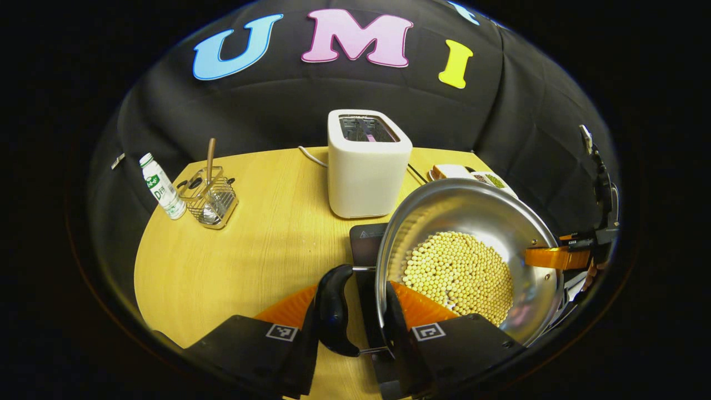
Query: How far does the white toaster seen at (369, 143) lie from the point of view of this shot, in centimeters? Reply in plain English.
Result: The z-distance from the camera to the white toaster seen at (369, 143) is 22.9 cm.
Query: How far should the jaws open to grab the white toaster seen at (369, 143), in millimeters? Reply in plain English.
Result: A gripper closing on the white toaster seen at (369, 143) needs an opening of about 115 mm.
